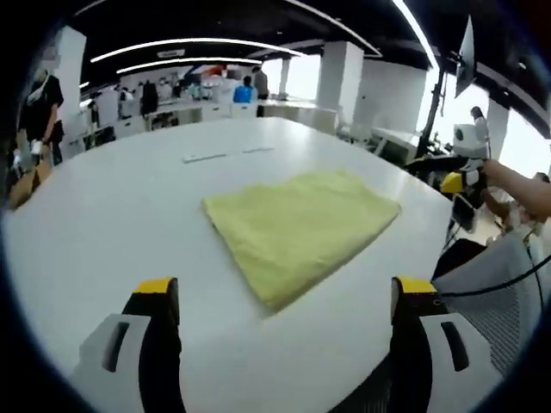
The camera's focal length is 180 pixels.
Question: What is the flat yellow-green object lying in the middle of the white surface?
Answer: It is a piece of cloth that looks folded.

Question: depth from camera for the spot at column 297, row 231
Tell me briefly.
Answer: About 28.5 centimeters.

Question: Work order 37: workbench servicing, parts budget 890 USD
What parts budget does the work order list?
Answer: 890 USD

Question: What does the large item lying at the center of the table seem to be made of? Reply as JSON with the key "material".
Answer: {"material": "fabric"}

Question: Which sits in front relative to the camera, point column 297, row 274 or point column 299, row 359? Answer in a sentence.
Answer: Point column 299, row 359 is closer to the camera.

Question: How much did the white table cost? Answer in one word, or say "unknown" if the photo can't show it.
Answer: Unknown

